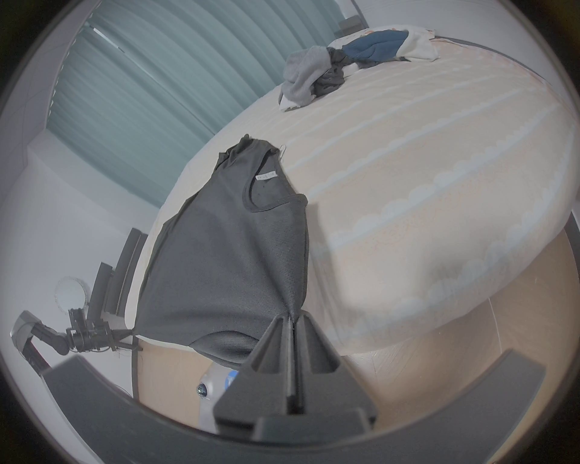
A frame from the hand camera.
[request] Which one is more in the foreground, the spot at <358, 181> or the spot at <335, 117>?
(A) the spot at <358, 181>
(B) the spot at <335, 117>
[reply] A
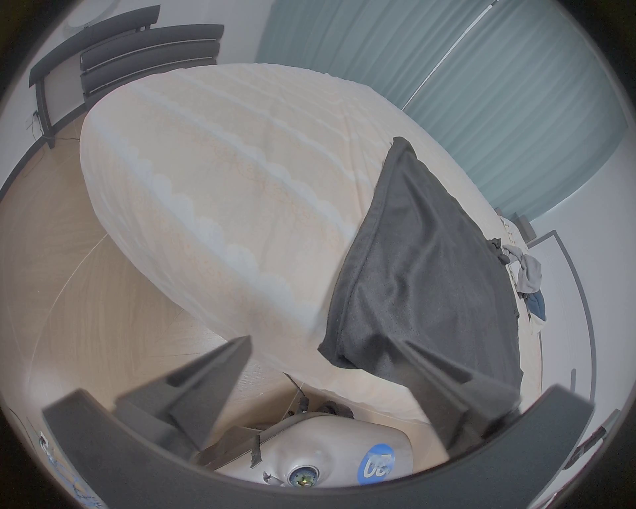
[request] Which one is more in the foreground, the spot at <403, 135> or the spot at <232, 204>?
(A) the spot at <232, 204>
(B) the spot at <403, 135>
[reply] A
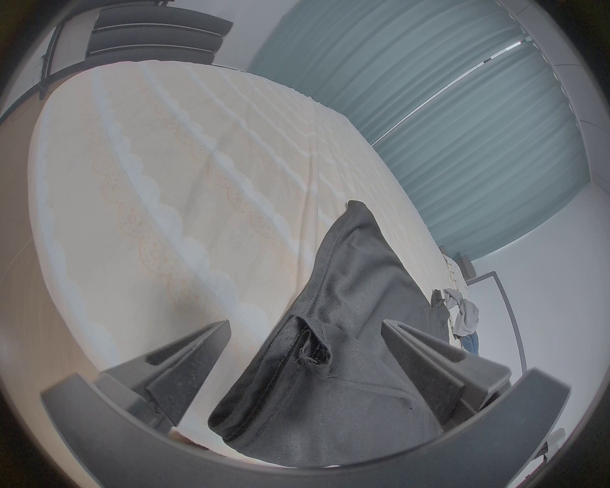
[request] Which one is more in the foreground, the spot at <244, 178> or the spot at <256, 271>?
(A) the spot at <256, 271>
(B) the spot at <244, 178>
[reply] A
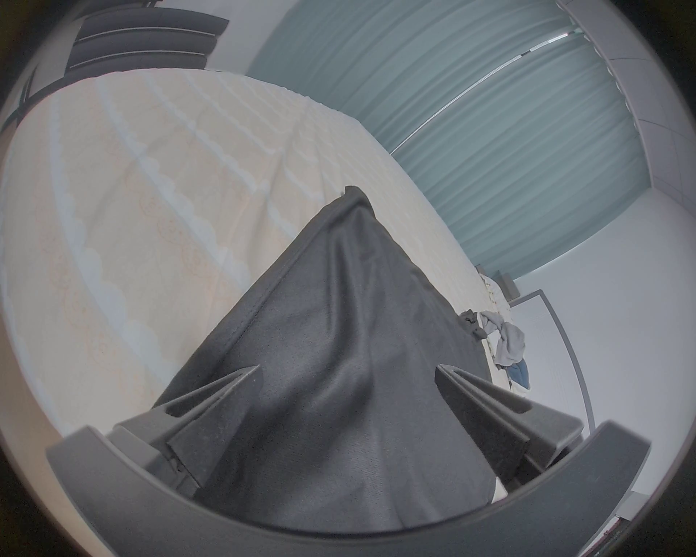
[request] Which one is more in the foreground, the spot at <221, 396> or the spot at <451, 256>?
(A) the spot at <451, 256>
(B) the spot at <221, 396>
[reply] B
